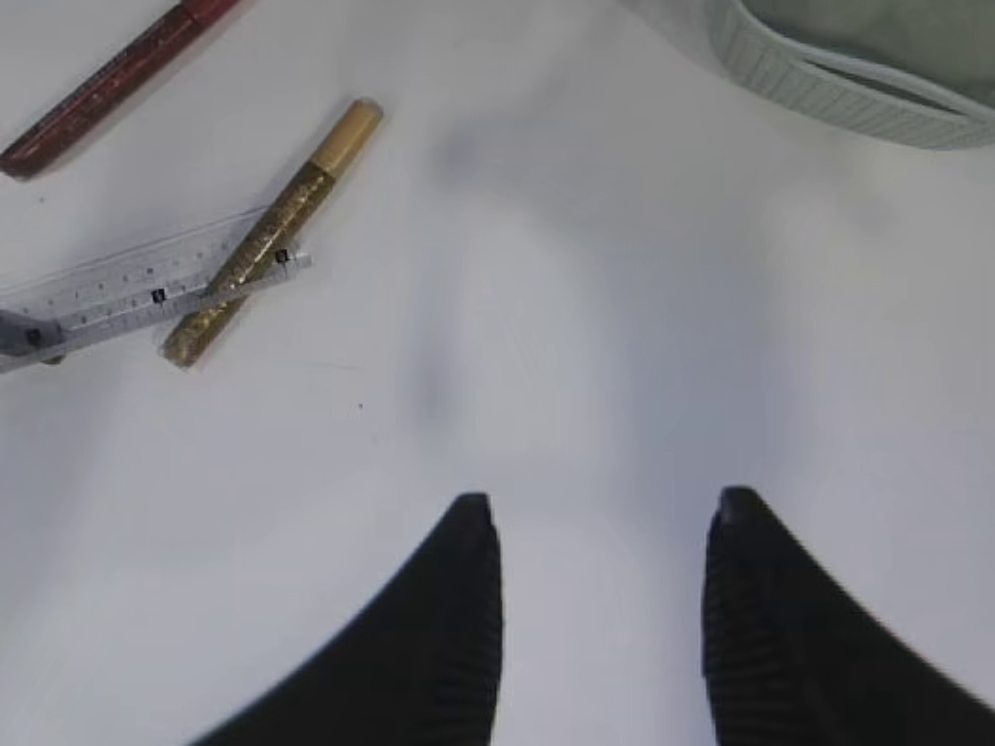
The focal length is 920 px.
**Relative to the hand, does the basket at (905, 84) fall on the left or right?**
Right.

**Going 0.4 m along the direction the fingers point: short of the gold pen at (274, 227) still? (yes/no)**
No.

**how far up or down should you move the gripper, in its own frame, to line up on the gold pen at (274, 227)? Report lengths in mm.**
47 mm down.

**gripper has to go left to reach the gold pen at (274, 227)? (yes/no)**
Yes.

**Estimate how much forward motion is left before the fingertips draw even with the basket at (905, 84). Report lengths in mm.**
211 mm.

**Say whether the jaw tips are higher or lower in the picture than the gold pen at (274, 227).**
Lower.

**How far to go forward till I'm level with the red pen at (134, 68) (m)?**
0.296 m.

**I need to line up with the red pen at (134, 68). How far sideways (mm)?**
184 mm left.

